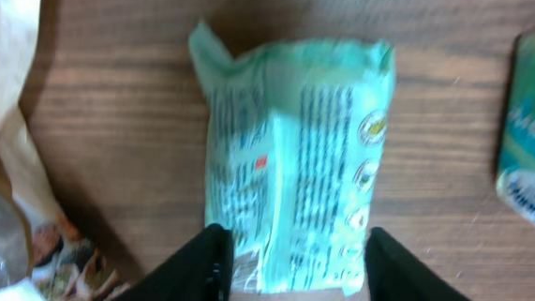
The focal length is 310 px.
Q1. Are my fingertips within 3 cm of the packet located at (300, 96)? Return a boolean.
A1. False

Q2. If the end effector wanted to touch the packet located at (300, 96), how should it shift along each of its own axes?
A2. 0.2 cm to the right, 3.9 cm up and 2.3 cm forward

